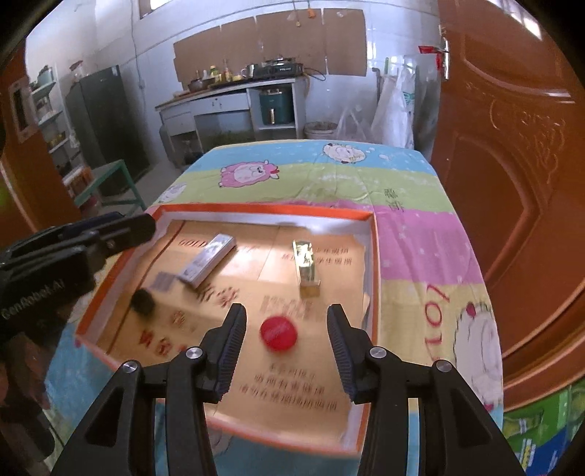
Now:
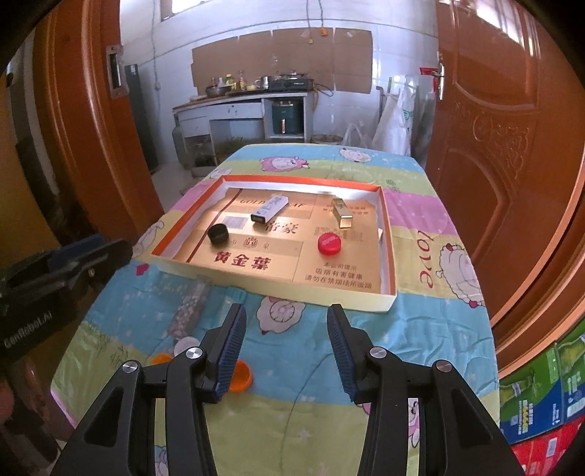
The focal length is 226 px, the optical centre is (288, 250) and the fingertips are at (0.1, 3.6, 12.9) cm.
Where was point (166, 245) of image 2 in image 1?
[92, 320]
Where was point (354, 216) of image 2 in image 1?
[325, 271]
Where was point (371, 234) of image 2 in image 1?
[351, 307]
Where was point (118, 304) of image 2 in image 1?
[63, 378]
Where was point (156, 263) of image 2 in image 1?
[84, 342]
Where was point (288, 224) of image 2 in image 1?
[226, 289]
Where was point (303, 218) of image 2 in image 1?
[250, 276]
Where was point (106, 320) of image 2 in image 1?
[57, 395]
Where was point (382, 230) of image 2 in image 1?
[369, 299]
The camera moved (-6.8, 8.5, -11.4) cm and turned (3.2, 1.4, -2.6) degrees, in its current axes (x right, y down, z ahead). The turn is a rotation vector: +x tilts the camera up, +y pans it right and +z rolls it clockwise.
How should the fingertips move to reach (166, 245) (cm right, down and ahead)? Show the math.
Same point in image 1: (92, 320)
Lens distortion: too large to triangulate
Depth by eye ≈ 28.8 cm
Right of the camera ≈ -17.3 cm
Down from the camera ≈ -0.7 cm
Offset = (right, down, depth) − fingertips = (-17.3, -0.7, 28.8) − (0.1, 3.6, 12.9) = (-17.4, -4.3, 15.9) cm
Would the fingertips close on that exact spot? no
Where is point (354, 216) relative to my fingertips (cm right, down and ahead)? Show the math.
Same point in image 1: (325, 271)
Lens distortion: small
Corrected for the turn = (325, 271) rotated by (-3.2, -1.4, 2.6) degrees = (318, 285)
Parallax in y = 285 − 216 = 69 px
Pixels from centre = 285 − 250 = 35 px
Depth = (focal length × move down − pixels from centre × move ahead) / parallax = (226 × 8.5 − 35 × (-11.4)) / 69 = (1921 − (-399)) / 69 = 2320 / 69 = 33.6 cm
Right of the camera ≈ 10.1 cm
Down from the camera ≈ -5.3 cm
Offset = (right, down, depth) − fingertips = (10.1, -5.3, 33.6) − (0.1, 3.6, 12.9) = (10.0, -8.9, 20.7) cm
Would the fingertips close on that exact spot? no
